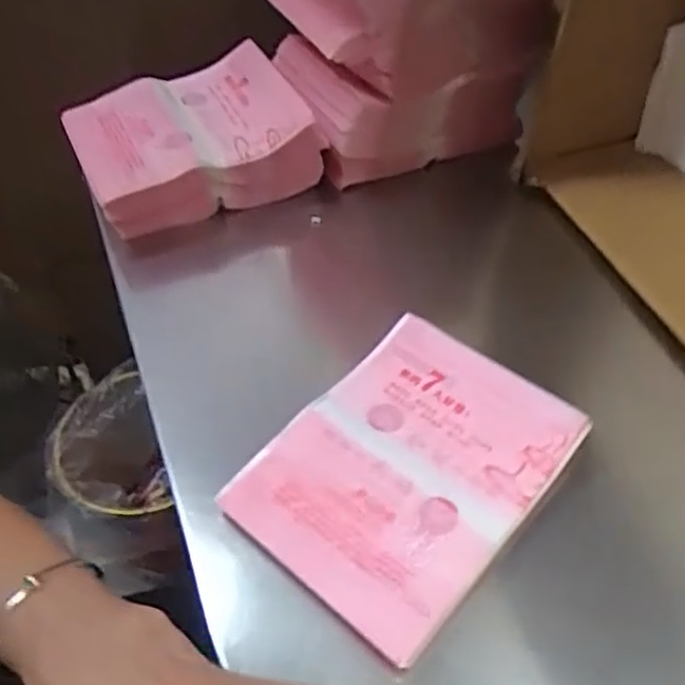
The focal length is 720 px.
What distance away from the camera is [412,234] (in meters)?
0.57

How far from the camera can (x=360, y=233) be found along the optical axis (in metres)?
0.56

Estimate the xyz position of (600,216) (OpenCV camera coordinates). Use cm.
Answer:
(18.9, -9.2, 53.0)

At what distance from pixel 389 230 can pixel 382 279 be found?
43mm

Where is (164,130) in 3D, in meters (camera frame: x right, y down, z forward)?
(-0.126, -0.150, 0.513)

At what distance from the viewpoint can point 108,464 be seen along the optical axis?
100.1 centimetres

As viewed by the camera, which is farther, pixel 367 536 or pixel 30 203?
pixel 30 203

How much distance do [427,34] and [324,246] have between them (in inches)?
6.58

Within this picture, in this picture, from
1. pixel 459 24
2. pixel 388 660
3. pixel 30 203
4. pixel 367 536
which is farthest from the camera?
pixel 30 203

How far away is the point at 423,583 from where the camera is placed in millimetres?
341

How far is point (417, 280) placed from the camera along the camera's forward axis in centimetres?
58.2

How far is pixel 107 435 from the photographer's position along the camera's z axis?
0.98 metres

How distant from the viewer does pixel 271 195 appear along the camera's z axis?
52.4 centimetres

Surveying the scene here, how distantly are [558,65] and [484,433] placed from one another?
1.176 feet

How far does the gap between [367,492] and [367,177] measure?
0.28 m

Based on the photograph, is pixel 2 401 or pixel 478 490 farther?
pixel 2 401

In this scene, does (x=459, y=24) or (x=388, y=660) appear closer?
(x=388, y=660)

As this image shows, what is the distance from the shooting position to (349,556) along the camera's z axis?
351 millimetres

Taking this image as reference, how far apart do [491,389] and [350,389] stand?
0.257 ft

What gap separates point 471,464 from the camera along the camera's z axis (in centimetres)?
38.5

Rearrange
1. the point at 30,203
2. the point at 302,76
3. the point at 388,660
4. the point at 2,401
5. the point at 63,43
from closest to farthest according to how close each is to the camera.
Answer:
the point at 388,660 < the point at 302,76 < the point at 63,43 < the point at 30,203 < the point at 2,401

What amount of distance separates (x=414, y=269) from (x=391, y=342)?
0.16 metres

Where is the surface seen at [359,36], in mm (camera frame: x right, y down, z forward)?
(11, -203, 481)
